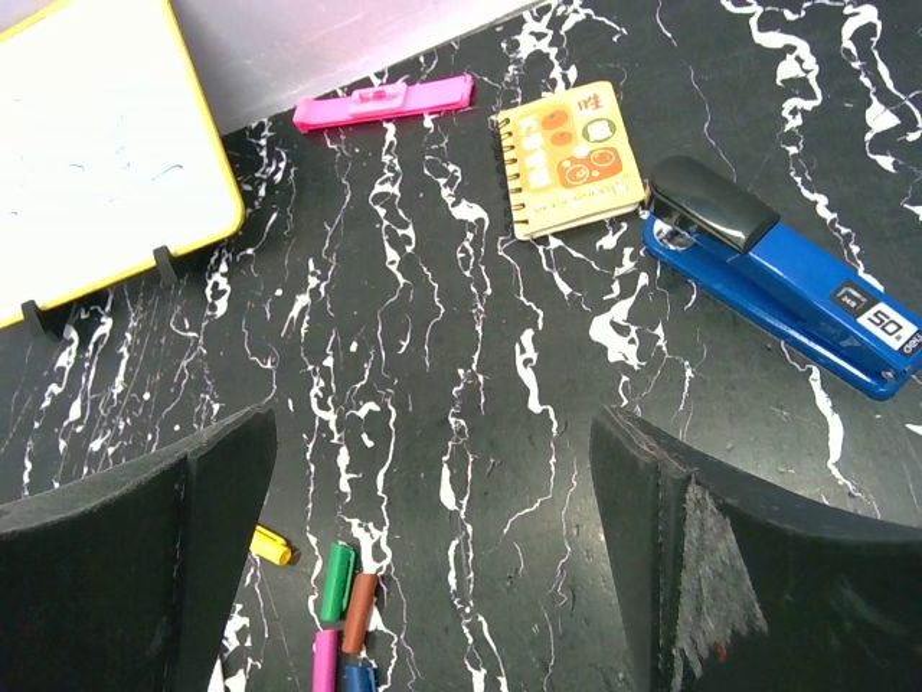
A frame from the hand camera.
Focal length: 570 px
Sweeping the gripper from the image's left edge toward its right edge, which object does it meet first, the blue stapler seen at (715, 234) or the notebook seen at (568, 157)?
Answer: the notebook
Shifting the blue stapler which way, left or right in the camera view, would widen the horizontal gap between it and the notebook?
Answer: right
